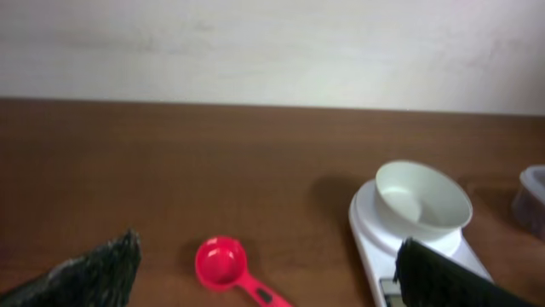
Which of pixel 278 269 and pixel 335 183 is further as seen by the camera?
pixel 335 183

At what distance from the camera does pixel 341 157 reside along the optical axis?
21.55 inches

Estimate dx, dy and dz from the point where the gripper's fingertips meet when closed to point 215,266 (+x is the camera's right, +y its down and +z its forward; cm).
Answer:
(-7.0, 10.4, 24.3)

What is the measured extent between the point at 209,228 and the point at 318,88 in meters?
0.434

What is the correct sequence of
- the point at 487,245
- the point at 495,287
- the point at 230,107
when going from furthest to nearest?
the point at 230,107 → the point at 487,245 → the point at 495,287

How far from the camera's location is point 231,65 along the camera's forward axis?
2.021ft

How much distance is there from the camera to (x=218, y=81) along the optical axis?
63.5 centimetres

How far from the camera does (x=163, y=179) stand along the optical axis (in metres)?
0.452

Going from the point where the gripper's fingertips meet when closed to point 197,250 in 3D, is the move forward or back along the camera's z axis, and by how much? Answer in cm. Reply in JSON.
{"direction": "forward", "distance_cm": 26.3}

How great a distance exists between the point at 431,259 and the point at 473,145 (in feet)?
2.288

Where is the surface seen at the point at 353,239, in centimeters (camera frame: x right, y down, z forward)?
(11.6, 12.2, 39.6)

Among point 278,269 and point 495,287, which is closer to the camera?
point 495,287

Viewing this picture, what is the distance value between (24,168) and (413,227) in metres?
0.579

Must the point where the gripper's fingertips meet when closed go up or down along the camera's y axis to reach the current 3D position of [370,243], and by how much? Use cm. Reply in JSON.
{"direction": "down", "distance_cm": 8.4}

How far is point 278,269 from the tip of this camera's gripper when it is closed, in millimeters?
277

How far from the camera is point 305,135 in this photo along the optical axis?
1.965ft

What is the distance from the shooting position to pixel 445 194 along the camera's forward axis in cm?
38.5

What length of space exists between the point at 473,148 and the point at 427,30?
288 millimetres

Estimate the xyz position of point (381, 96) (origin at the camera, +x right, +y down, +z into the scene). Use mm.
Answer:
(278, -146, 703)

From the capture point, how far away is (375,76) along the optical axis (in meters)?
0.668

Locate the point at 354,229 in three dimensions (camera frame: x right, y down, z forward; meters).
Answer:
(0.114, 0.106, 0.387)

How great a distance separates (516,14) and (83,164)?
933mm

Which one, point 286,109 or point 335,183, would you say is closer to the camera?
point 335,183

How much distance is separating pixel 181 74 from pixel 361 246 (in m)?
0.505

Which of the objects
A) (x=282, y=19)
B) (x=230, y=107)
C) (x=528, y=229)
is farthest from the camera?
(x=230, y=107)

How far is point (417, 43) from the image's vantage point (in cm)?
62.8

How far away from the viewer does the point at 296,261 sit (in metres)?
0.360
